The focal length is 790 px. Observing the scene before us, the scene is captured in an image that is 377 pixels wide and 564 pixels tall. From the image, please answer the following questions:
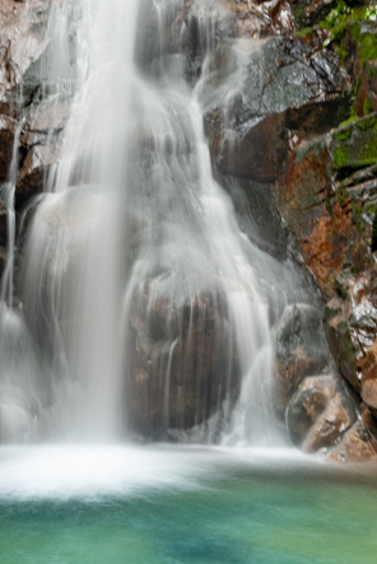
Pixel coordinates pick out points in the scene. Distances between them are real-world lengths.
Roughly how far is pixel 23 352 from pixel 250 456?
8.14 ft

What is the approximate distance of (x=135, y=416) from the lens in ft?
25.4

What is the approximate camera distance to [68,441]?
25.5 ft

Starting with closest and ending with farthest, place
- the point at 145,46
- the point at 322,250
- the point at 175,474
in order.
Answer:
the point at 175,474, the point at 322,250, the point at 145,46

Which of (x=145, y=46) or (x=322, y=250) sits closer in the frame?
(x=322, y=250)

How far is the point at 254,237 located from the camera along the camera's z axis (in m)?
8.27

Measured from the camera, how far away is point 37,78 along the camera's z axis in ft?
29.5

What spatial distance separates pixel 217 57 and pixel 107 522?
554 cm

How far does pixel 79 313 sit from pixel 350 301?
103 inches

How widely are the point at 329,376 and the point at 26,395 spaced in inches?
114

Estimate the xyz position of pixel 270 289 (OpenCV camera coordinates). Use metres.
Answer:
(0.79, 0.05, 8.00)

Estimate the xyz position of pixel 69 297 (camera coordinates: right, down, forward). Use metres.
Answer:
(-1.22, 0.15, 8.09)

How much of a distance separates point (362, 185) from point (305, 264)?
955 mm

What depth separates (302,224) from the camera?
806 cm

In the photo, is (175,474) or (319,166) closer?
(175,474)

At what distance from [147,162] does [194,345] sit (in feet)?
7.02

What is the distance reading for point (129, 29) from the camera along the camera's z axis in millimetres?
9461

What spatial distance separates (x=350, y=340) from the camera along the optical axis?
7234 mm

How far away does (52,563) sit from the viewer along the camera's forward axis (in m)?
4.77

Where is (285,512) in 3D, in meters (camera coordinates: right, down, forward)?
(0.63, 1.50, 5.74)

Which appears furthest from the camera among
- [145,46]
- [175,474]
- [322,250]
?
[145,46]

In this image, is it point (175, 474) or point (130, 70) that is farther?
point (130, 70)

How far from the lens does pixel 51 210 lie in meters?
8.35
